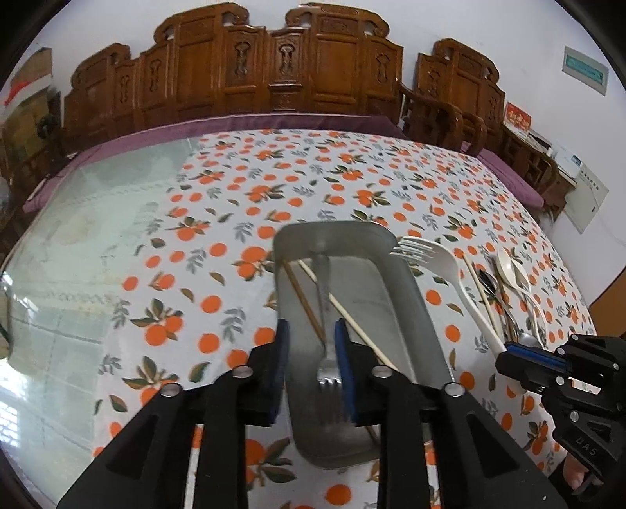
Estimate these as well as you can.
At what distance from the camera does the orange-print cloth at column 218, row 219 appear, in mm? 309mm.
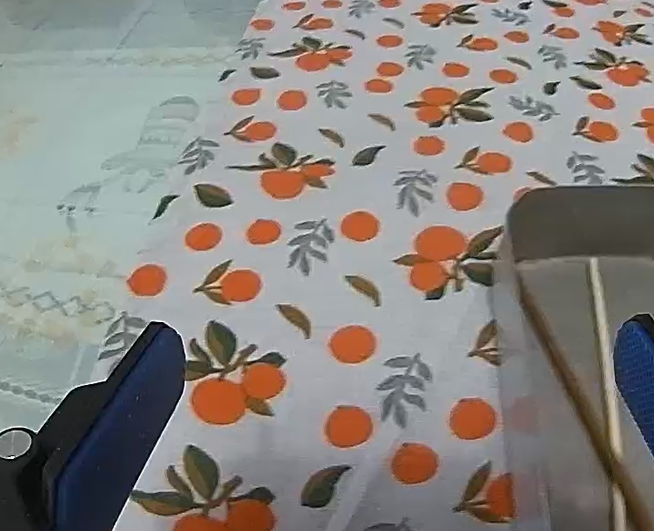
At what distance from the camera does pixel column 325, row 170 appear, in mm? 344mm.
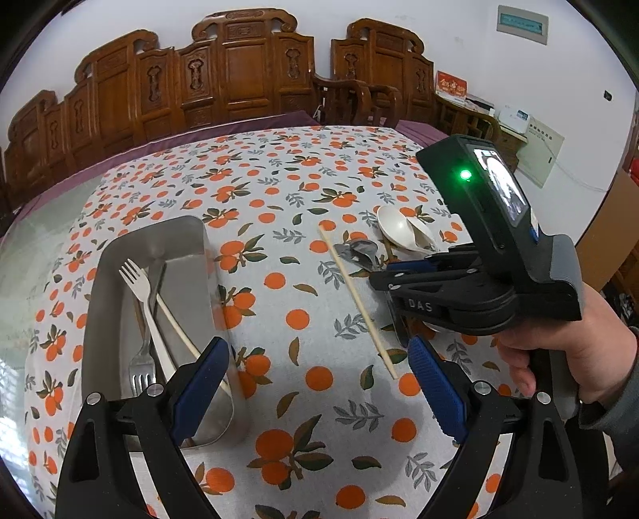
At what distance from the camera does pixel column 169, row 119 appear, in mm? 858mm.
